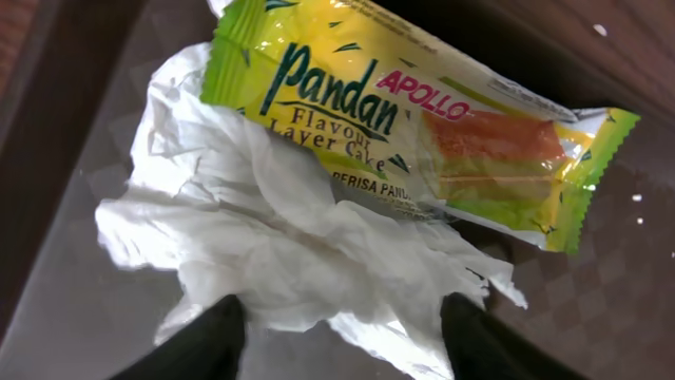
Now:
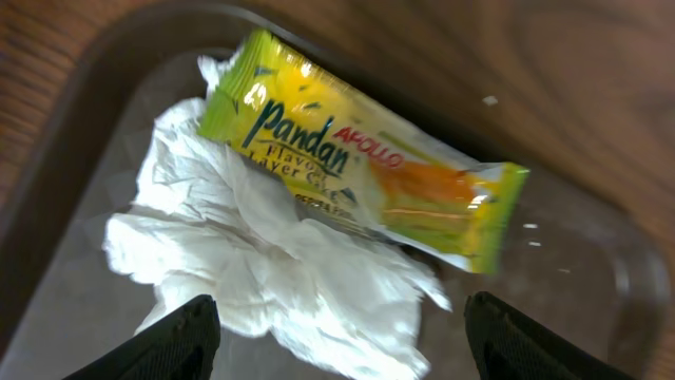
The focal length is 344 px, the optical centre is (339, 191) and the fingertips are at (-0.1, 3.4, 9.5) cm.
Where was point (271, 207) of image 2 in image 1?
[301, 186]
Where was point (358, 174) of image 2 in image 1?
[409, 134]
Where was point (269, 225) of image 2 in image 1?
[299, 208]
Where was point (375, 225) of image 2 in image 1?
[432, 200]
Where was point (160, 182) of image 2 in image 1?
[160, 153]
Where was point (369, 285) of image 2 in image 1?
[423, 277]
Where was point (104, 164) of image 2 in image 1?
[94, 132]
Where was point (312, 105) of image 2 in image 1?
[348, 46]
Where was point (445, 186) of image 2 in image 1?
[522, 141]
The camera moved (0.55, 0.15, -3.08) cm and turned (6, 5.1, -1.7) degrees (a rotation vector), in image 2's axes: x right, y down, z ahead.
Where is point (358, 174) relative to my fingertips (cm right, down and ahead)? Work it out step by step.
Same point in image 1: (409, 134)
Lens distortion: small
Corrected for the turn = (409, 134) rotated by (-6, -5.1, 1.7) degrees = (378, 173)
Disparity in x = 378 - 358 = 20 px
Pixels from centre = 378 - 339 = 39 px
Depth = (focal length * move right - pixels from centre * move ahead) / disparity = (344 * 0.55 - 39 * (-3.08)) / 20 = (189.2 - (-120.12)) / 20 = 309.32 / 20 = 15.5 cm
Right of the camera = (x - centre x) * depth / focal length = (358 - 339) * 15.5 / 344 = 0.9 cm
Down from the camera = (y - centre y) * depth / focal length = (174 - 191) * 15.5 / 344 = -0.8 cm
Offset = (right, down, depth) - fingertips = (0.9, -0.8, 15.5) - (-0.1, 3.4, 9.5) = (1.0, -4.2, 6.0) cm
Between the fingers? no
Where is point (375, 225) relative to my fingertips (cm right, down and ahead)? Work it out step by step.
Same point in image 1: (432, 200)
Lens distortion: small
Corrected for the turn = (432, 200) rotated by (-6, -5.1, 1.7) degrees = (400, 238)
Disparity in x = 400 - 375 = 25 px
Pixels from centre = 400 - 339 = 61 px
Depth = (focal length * move right - pixels from centre * move ahead) / disparity = (344 * 0.55 - 61 * (-3.08)) / 25 = (189.2 - (-187.88)) / 25 = 377.08 / 25 = 15.1 cm
Right of the camera = (x - centre x) * depth / focal length = (375 - 339) * 15.1 / 344 = 1.6 cm
Down from the camera = (y - centre y) * depth / focal length = (225 - 191) * 15.1 / 344 = 1.5 cm
Offset = (right, down, depth) - fingertips = (1.6, 1.5, 15.1) - (-0.1, 3.4, 9.5) = (1.7, -1.9, 5.6) cm
Between the fingers? no
